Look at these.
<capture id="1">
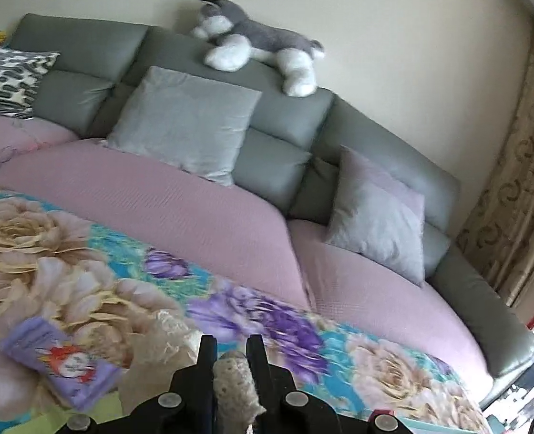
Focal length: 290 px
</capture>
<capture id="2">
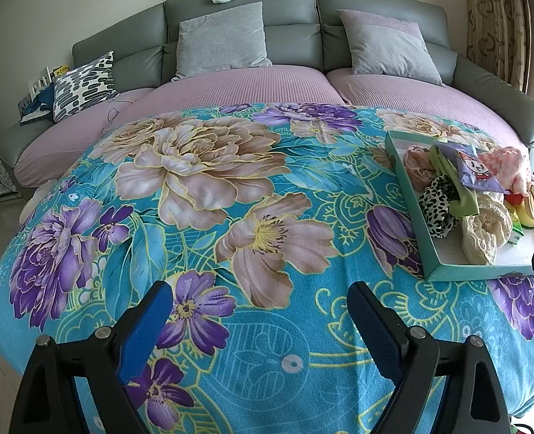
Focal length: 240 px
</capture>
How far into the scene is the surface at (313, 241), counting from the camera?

21.6 cm

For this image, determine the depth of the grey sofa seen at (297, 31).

81.8 cm

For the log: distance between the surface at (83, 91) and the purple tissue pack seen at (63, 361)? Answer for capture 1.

106.3 cm

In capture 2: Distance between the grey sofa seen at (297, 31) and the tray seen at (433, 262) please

109.4 cm

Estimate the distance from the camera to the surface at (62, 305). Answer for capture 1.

23.5 cm

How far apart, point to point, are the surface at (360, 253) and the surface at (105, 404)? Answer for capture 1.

80.2 cm

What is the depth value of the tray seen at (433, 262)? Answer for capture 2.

16.3 cm

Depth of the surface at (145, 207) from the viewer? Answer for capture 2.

26.6 cm

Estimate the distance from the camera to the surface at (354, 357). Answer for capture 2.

13.7 cm

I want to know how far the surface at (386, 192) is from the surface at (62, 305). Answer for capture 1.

95.3 cm

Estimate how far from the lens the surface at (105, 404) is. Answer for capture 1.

17.6 cm

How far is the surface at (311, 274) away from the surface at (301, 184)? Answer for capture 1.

46.1 cm

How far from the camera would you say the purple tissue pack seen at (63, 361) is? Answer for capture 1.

16.9 cm

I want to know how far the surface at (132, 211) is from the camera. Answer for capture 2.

26.0 cm

